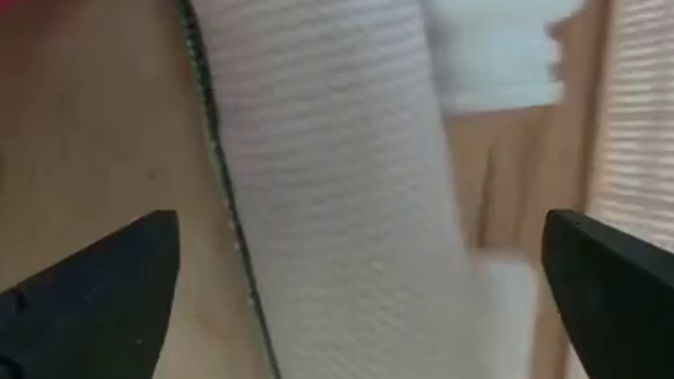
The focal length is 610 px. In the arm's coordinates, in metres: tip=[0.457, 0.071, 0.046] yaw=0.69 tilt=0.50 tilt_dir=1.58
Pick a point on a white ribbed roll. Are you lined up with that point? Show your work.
White ribbed roll: pixel (324, 125)
Going straight down, the gripper lands at: (340, 232)
Offset right in the picture ≈ -0.005 m
Offset up in the picture ≈ 0.022 m
Picture right, in the arm's axes = (cos(yaw), sin(yaw)) = (cos(0.69), sin(0.69)) = (0.771, 0.637)
Picture up, in the arm's axes = (-sin(yaw), cos(yaw)) = (-0.637, 0.771)
Move = offset right × picture right + offset up × picture up = -0.005 × (0.771, 0.637) + 0.022 × (-0.637, 0.771) = (-0.018, 0.014) m
Goal = tip + move = (0.457, 0.071) + (-0.018, 0.014) = (0.439, 0.085) m
Length of the move = √((-0.018)² + 0.014²) = 0.023 m
Lined up (within 0.02 m)? 0.023 ≥ 0.02, so no
